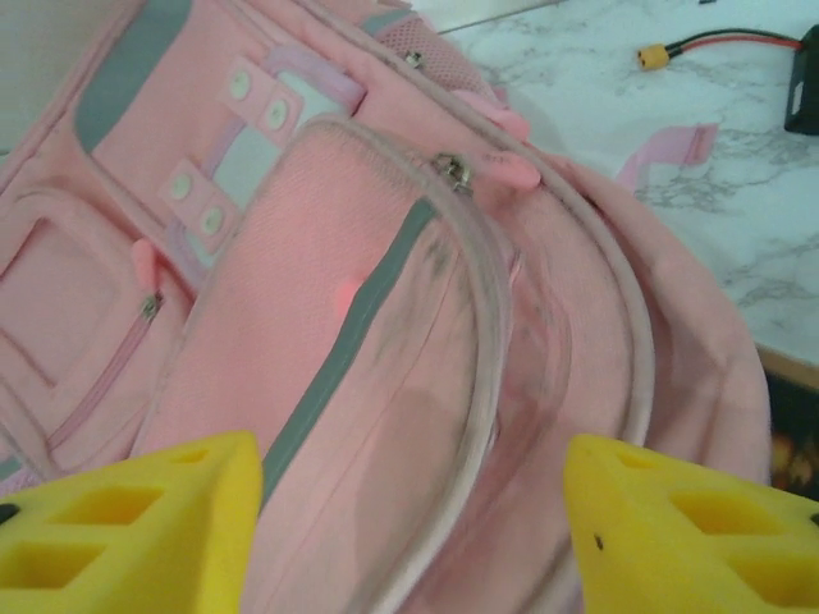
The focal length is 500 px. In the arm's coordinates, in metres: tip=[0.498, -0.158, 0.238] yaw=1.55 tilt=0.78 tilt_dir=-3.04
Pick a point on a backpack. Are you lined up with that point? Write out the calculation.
Backpack: at (325, 160)
Going straight down, the gripper lands at: (459, 444)
Offset right in the picture ≈ -0.038 m
Offset up in the picture ≈ 0.096 m
Picture right, in the arm's axes = (cos(yaw), sin(yaw)) = (cos(1.55), sin(1.55)) = (0.021, 1.000)
Picture up, in the arm's axes = (-sin(yaw), cos(yaw)) = (-1.000, 0.021)
Move = offset right * picture right + offset up * picture up = -0.038 * (0.021, 1.000) + 0.096 * (-1.000, 0.021) = (-0.097, -0.036) m
New position = tip + move = (0.498, -0.158) + (-0.097, -0.036) = (0.401, -0.194) m
Distance to move = sqrt((-0.097)^2 + (-0.036)^2) = 0.103 m
Lined up (within 0.02 m)? 0.103 >= 0.02, so no
